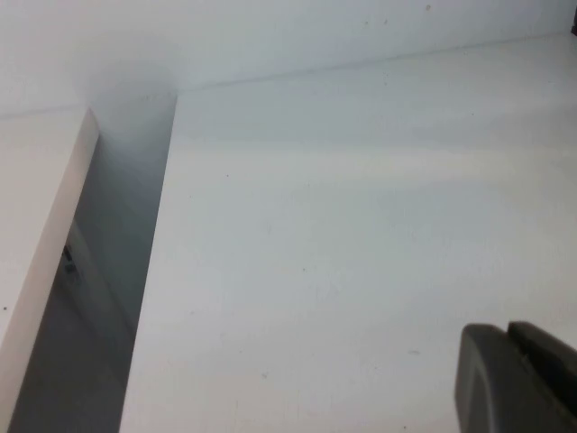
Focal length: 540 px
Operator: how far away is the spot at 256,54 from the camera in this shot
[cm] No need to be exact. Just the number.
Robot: 56
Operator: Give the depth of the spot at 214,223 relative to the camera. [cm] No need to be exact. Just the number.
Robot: 41
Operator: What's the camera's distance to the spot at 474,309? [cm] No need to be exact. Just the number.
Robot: 32
